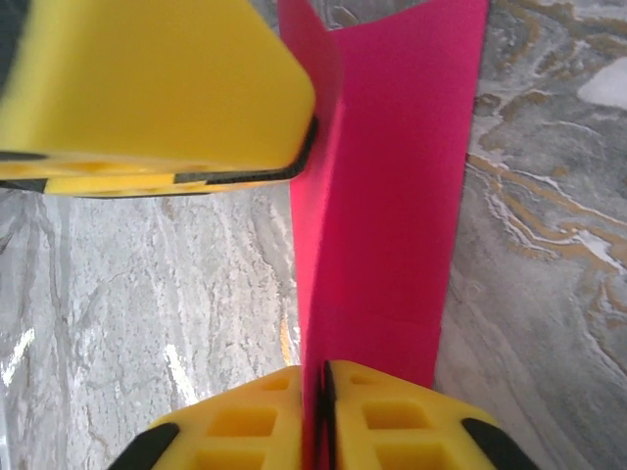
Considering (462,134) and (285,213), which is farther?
(285,213)

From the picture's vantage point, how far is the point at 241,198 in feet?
0.484

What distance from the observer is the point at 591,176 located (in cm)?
8.6

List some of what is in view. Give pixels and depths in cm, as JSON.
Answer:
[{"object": "long upright pink strip", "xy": [392, 195], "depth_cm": 10.8}]

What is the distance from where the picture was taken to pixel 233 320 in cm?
13.6

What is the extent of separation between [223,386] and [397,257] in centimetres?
7.7

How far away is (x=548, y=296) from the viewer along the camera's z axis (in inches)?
3.36

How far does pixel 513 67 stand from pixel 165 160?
0.309 feet

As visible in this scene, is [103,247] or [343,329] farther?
[103,247]

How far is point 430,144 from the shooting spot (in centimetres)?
10.6

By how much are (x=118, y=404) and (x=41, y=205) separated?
0.165 m

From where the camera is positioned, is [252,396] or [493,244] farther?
[493,244]

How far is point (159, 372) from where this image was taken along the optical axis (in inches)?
6.01

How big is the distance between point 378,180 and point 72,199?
0.671 feet

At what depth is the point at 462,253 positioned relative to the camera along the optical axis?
0.321 feet

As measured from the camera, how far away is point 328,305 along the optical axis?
0.359 ft

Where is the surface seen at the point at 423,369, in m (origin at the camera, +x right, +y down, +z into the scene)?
(0.027, 0.034, 0.096)

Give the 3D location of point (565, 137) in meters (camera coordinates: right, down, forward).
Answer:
(0.060, -0.023, 0.090)
